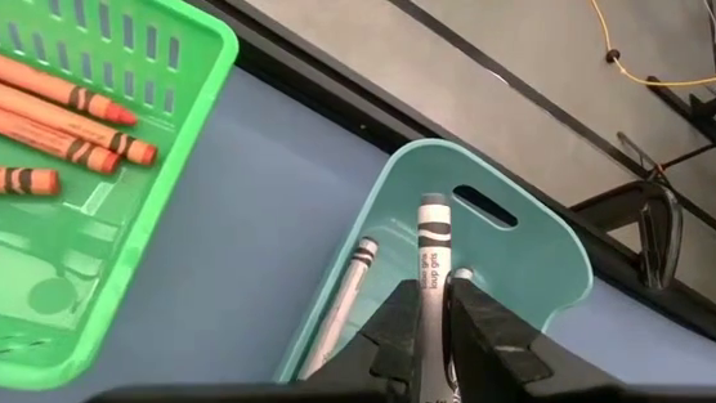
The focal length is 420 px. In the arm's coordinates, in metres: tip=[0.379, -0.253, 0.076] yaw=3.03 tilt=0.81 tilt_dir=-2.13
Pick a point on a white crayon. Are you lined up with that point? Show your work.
White crayon: at (349, 296)
Going straight down, the gripper lands at: (343, 334)
Error right in the image ≈ -0.017 m
Error up in the image ≈ 0.004 m
Image right, in the arm's axes = (cos(yaw), sin(yaw)) = (cos(3.03), sin(3.03)) = (-0.994, 0.111)
Image up, in the arm's axes = (-sin(yaw), cos(yaw)) = (-0.111, -0.994)
Move = error right × image right + error up × image up = -0.017 × (-0.994, 0.111) + 0.004 × (-0.111, -0.994) = (0.016, -0.006) m
New position = tip + move = (0.379, -0.253) + (0.016, -0.006) = (0.395, -0.259) m
Distance to move = √(0.016² + (-0.006)²) = 0.017 m
Lined up (within 0.02 m)? 0.017 < 0.02, so yes
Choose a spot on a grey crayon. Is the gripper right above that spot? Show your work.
Grey crayon: at (432, 245)
Going straight down, the gripper lands at: (343, 334)
Error right in the image ≈ -0.007 m (as if seen from straight overhead; perspective puts the point's pixel right of the landing spot)
Error up in the image ≈ 0.011 m
Image right, in the arm's axes = (cos(yaw), sin(yaw)) = (cos(3.03), sin(3.03)) = (-0.994, 0.111)
Image up, in the arm's axes = (-sin(yaw), cos(yaw)) = (-0.111, -0.994)
Move = error right × image right + error up × image up = -0.007 × (-0.994, 0.111) + 0.011 × (-0.111, -0.994) = (0.006, -0.012) m
New position = tip + move = (0.379, -0.253) + (0.006, -0.012) = (0.385, -0.265) m
Distance to move = √(0.006² + (-0.012)²) = 0.013 m
Lined up (within 0.02 m)? 0.013 < 0.02, so yes
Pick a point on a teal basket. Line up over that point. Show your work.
Teal basket: at (505, 258)
Going straight down, the gripper lands at: (343, 334)
Error right in the image ≈ 0.069 m
Error up in the image ≈ 0.036 m
Image right, in the arm's axes = (cos(yaw), sin(yaw)) = (cos(3.03), sin(3.03)) = (-0.994, 0.111)
Image up, in the arm's axes = (-sin(yaw), cos(yaw)) = (-0.111, -0.994)
Move = error right × image right + error up × image up = 0.069 × (-0.994, 0.111) + 0.036 × (-0.111, -0.994) = (-0.073, -0.028) m
New position = tip + move = (0.379, -0.253) + (-0.073, -0.028) = (0.306, -0.281) m
Distance to move = √((-0.073)² + (-0.028)²) = 0.078 m
Lined up before the move (within 0.02 m)? 0.078 ≥ 0.02, so no
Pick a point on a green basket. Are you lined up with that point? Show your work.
Green basket: at (104, 193)
Going straight down, the gripper lands at: (343, 334)
Error right in the image ≈ -0.095 m
Error up in the image ≈ 0.044 m
Image right, in the arm's axes = (cos(yaw), sin(yaw)) = (cos(3.03), sin(3.03)) = (-0.994, 0.111)
Image up, in the arm's axes = (-sin(yaw), cos(yaw)) = (-0.111, -0.994)
Move = error right × image right + error up × image up = -0.095 × (-0.994, 0.111) + 0.044 × (-0.111, -0.994) = (0.090, -0.054) m
New position = tip + move = (0.379, -0.253) + (0.090, -0.054) = (0.469, -0.307) m
Distance to move = √(0.090² + (-0.054)²) = 0.105 m
Lined up (within 0.02 m)? 0.105 ≥ 0.02, so no
